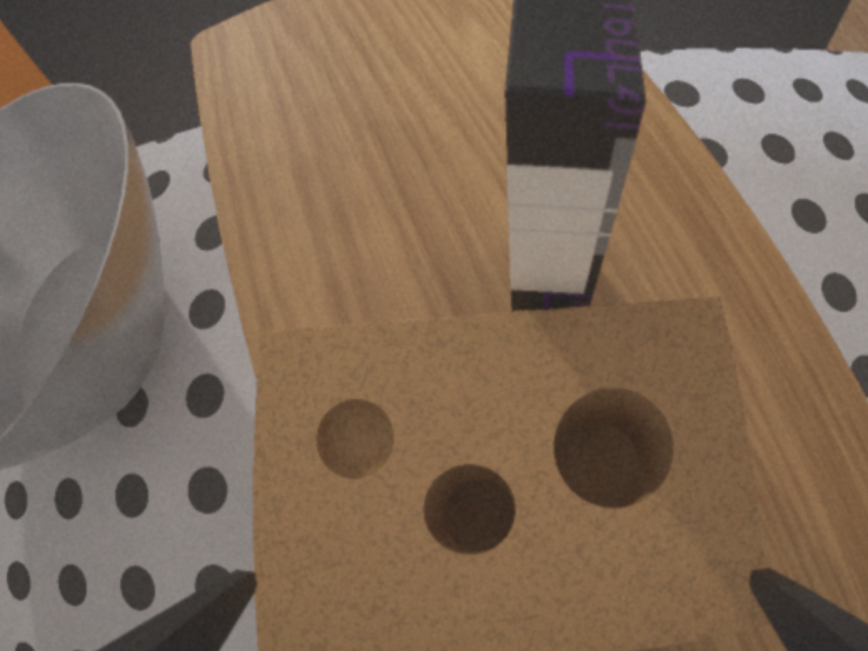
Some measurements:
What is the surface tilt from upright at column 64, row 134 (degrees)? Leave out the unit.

19

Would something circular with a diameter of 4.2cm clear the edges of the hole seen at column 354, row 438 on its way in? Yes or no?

No.

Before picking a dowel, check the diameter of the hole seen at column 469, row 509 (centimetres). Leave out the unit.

2.3

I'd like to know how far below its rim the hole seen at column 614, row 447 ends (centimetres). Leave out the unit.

4.4

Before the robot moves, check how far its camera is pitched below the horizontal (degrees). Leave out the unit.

67

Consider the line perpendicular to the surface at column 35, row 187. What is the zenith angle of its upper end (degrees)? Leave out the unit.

66

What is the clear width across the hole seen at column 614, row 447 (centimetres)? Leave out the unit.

3.2

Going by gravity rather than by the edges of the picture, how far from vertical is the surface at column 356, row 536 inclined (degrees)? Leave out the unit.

90

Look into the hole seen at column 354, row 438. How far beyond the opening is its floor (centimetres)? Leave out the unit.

0.8

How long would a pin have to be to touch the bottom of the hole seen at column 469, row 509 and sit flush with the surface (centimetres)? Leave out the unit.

4.0

